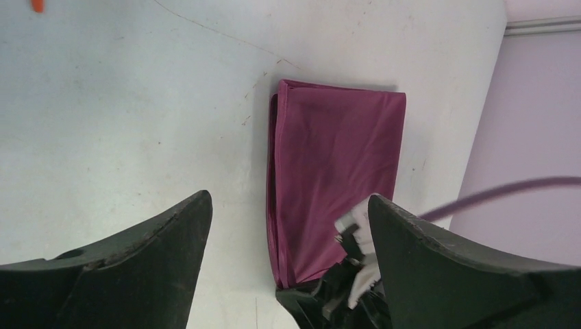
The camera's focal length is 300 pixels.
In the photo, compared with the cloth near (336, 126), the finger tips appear lower.
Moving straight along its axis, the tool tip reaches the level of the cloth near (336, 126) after 164 mm.
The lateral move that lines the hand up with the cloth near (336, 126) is 52 mm to the right.
